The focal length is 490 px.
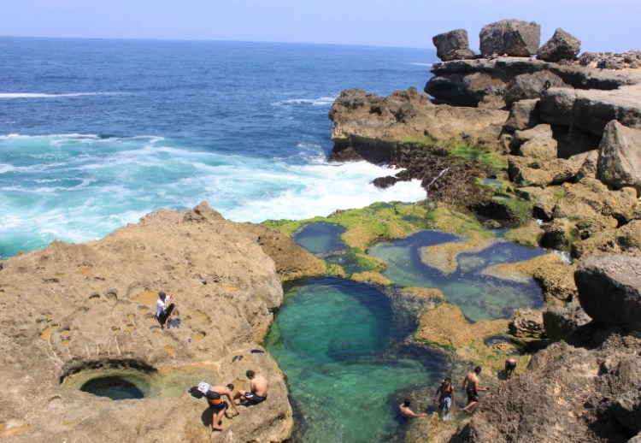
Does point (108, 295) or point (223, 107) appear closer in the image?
point (108, 295)

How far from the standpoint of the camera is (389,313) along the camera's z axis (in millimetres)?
17891

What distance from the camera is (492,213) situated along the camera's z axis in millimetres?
26719

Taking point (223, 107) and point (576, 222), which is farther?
point (223, 107)

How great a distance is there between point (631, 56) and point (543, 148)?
32.9m

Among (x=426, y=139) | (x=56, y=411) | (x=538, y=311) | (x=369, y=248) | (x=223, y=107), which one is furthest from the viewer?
(x=223, y=107)

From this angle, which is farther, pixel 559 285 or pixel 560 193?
pixel 560 193

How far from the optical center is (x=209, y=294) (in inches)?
607

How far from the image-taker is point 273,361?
1368cm

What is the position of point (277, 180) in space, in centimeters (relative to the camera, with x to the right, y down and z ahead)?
(-312, -300, 3566)

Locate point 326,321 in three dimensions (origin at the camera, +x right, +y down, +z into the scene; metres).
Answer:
(0.23, 3.57, 17.50)

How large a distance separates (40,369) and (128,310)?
2.77 metres

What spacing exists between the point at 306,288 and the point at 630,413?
12836 millimetres

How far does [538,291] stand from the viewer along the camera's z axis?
1936cm

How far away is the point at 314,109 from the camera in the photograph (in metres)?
68.1

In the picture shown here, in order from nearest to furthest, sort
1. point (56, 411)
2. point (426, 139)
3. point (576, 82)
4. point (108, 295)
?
point (56, 411) < point (108, 295) < point (426, 139) < point (576, 82)

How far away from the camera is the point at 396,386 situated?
46.7 ft

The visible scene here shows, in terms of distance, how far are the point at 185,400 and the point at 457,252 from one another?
14723 millimetres

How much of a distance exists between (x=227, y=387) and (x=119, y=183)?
25606mm

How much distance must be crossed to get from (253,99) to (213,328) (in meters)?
64.7

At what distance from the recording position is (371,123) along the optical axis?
40.6 metres

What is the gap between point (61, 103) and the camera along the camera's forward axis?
6144 cm

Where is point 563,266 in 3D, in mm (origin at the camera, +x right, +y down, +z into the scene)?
(9836, 1815, 19938)
